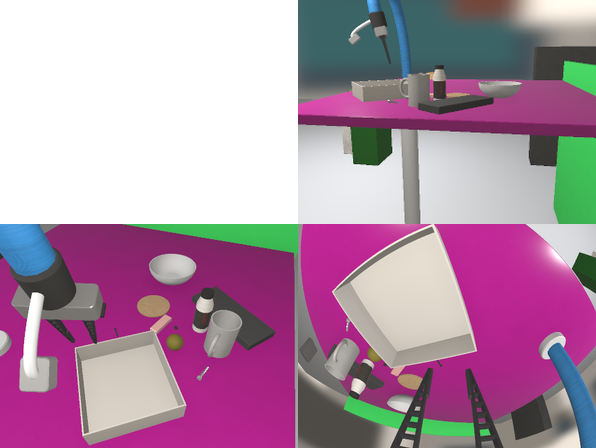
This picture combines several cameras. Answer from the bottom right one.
Q1. Could you work out how far sideways the hand needs to shift to line up with the bottle?
A1. left 24.4 centimeters

Q2. For the tool to point directly at the block at (x=397, y=370), does it move up or down in the camera picture?
A2. down

Q3. The bolt at (x=348, y=324) is the target. How far do I shift sideways and vertically to align?
A3. left 24.4 centimeters; up 1.8 centimeters

Q4. For this image, determine the depth of the block at (x=397, y=370).
A4. approx. 33.9 centimeters

Q5. Give the sideways, vertical and forward/back distances from the fingertips to the coaster.
A5. left 12.9 centimeters; down 20.6 centimeters; forward 16.7 centimeters

Q6. How much further along its pointing direction must the tool tip go to reach the level of the ball?
A6. approx. 9.8 centimeters

Q7. Up or down, and how much, to bring the fingers in line with the bottle in the wrist camera picture?
A7. down 13.3 centimeters

